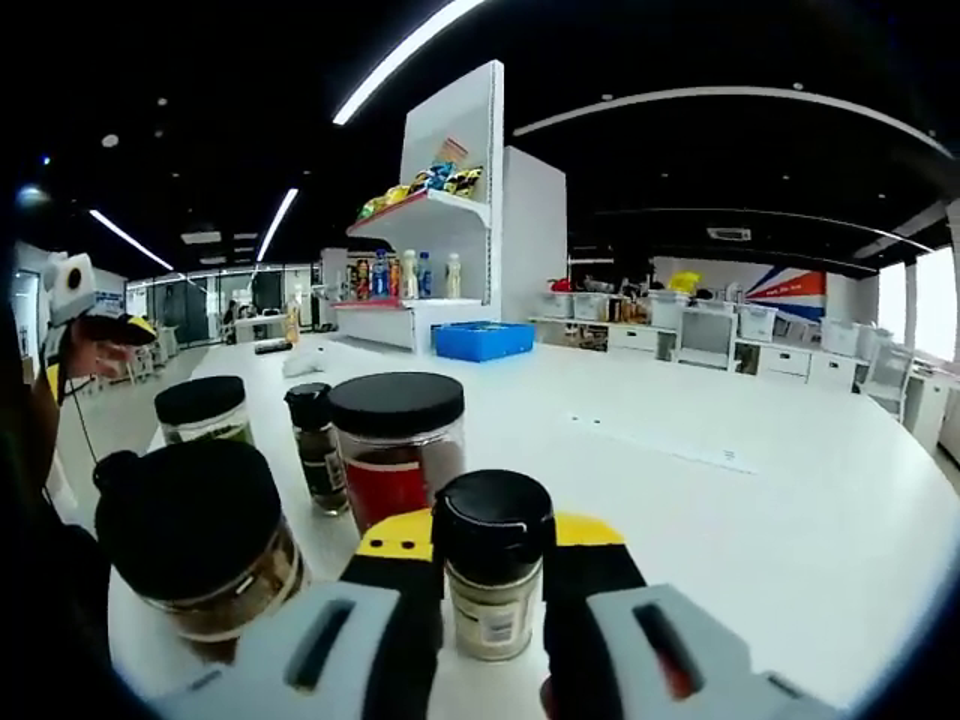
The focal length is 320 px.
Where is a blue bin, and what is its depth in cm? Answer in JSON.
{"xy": [461, 341], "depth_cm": 88.7}
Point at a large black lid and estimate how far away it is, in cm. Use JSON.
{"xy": [387, 404], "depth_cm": 15.8}
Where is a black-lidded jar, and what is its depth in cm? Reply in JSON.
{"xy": [308, 401], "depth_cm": 20.6}
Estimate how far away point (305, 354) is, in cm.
72.7
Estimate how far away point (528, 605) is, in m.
0.100
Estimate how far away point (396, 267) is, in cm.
117.3
